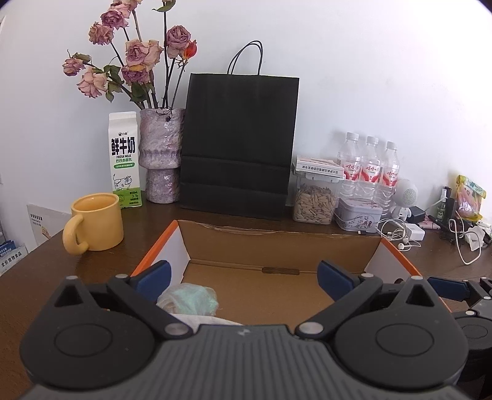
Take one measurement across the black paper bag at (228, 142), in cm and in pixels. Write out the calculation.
Physical span: about 24.9 cm
Opposite edges: (182, 138), (292, 149)
Apparent span = sqrt((292 - 182)^2 + (149 - 138)^2) = 111 px
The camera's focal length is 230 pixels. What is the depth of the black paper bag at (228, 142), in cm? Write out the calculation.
Distance = focal length * physical span / apparent span = 230 * 24.9 / 111 = 51.6 cm
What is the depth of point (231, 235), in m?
0.325
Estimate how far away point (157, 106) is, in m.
0.476
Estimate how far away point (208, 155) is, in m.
0.510
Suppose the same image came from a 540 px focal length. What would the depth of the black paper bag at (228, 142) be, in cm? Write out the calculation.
Distance = focal length * physical span / apparent span = 540 * 24.9 / 111 = 121.1 cm
